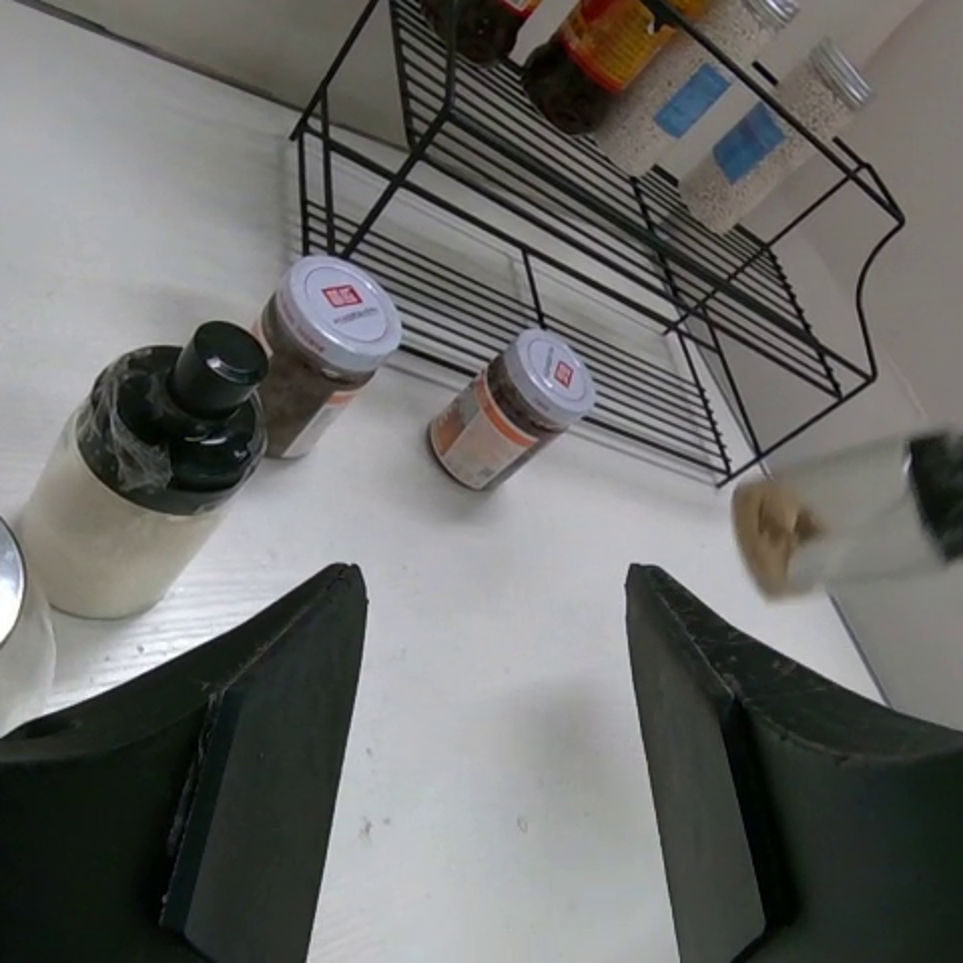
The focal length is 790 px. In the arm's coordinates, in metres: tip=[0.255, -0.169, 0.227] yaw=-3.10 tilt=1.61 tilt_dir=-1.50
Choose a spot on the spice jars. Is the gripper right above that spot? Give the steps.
Spice jars: at (510, 408)
Going straight down, the gripper lands at: (132, 862)
Gap right in the picture: about 0.111 m
Gap up in the picture: about 0.249 m
Picture right, in the arm's axes = (cos(yaw), sin(yaw)) = (cos(-3.10), sin(-3.10)) = (-0.999, -0.042)
Picture up, in the arm's axes = (-sin(yaw), cos(yaw)) = (0.042, -0.999)
Move = gap right * picture right + gap up * picture up = 0.111 * (-0.999, -0.042) + 0.249 * (0.042, -0.999) = (-0.100, -0.253) m
Goal = tip + move = (0.255, -0.169) + (-0.100, -0.253) = (0.155, -0.422) m
Distance to move = sqrt((-0.100)^2 + (-0.253)^2) = 0.272 m
Lined up (within 0.02 m)? 0.272 >= 0.02, so no
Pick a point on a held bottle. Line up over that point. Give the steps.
Held bottle: at (861, 512)
Going straight down, the gripper lands at: (132, 862)
Gap right in the picture: about 0.217 m
Gap up in the picture: about 0.140 m
Picture right, in the arm's axes = (cos(yaw), sin(yaw)) = (cos(-3.10), sin(-3.10)) = (-0.999, -0.042)
Picture up, in the arm's axes = (-sin(yaw), cos(yaw)) = (0.042, -0.999)
Move = gap right * picture right + gap up * picture up = 0.217 * (-0.999, -0.042) + 0.140 * (0.042, -0.999) = (-0.211, -0.149) m
Goal = tip + move = (0.255, -0.169) + (-0.211, -0.149) = (0.044, -0.318) m
Distance to move = sqrt((-0.211)^2 + (-0.149)^2) = 0.258 m
Lined up before the move (within 0.02 m)? 0.258 >= 0.02, so no
